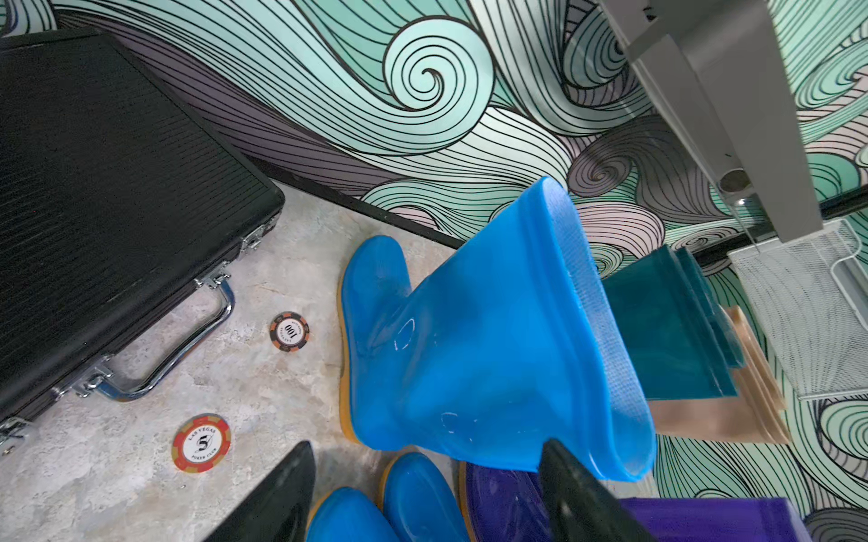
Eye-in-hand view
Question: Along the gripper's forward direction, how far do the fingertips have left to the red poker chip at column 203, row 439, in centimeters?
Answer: 10.7 cm.

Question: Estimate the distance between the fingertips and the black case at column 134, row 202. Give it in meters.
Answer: 0.291 m.

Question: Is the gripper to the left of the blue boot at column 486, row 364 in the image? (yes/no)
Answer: Yes.

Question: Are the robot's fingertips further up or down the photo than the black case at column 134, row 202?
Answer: Down.

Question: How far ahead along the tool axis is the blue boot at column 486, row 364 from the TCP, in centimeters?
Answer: 8.1 cm.

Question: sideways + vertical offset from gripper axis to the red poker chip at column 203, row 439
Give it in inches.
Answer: Left 7.4 in and down 5.5 in.

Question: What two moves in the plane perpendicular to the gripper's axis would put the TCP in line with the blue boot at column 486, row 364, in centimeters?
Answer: Right 3.5 cm and down 4.0 cm.

